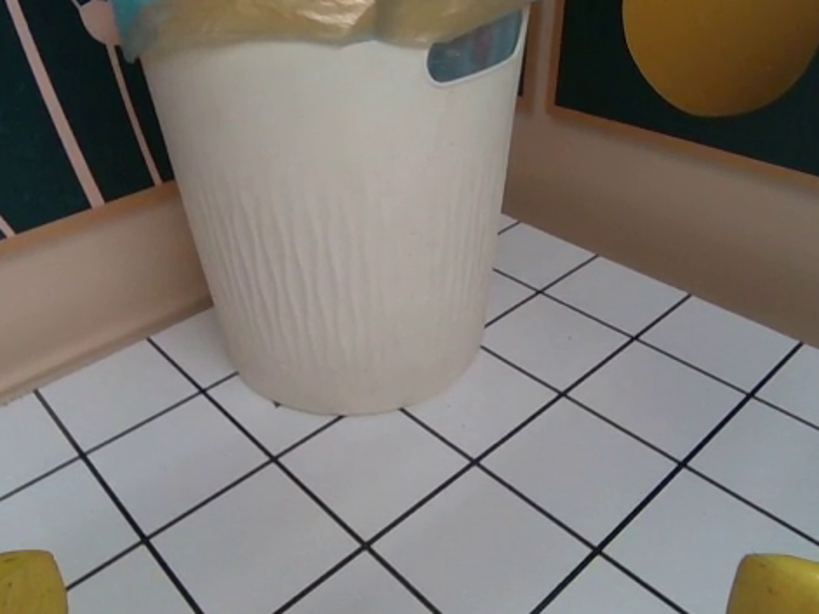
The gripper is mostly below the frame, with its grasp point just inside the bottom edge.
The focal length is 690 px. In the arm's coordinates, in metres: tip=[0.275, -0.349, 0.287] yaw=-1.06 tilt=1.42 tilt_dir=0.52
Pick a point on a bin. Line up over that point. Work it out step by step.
Bin: at (338, 211)
Spot straight below the gripper: below the picture
Error right in the picture ≈ -0.034 m
Error up in the picture ≈ 0.310 m
Picture right, in the arm's axes = (cos(yaw), sin(yaw)) = (cos(-1.06), sin(-1.06)) = (0.489, -0.872)
Picture up, in the arm's axes = (-sin(yaw), cos(yaw)) = (0.872, 0.489)
Move = error right × picture right + error up × picture up = -0.034 × (0.489, -0.872) + 0.310 × (0.872, 0.489) = (0.254, 0.181) m
Goal = tip + move = (0.275, -0.349) + (0.254, 0.181) = (0.529, -0.168) m
Length of the move = √(0.254² + 0.181²) = 0.312 m
Lined up before the move (within 0.02 m)? 0.312 ≥ 0.02, so no
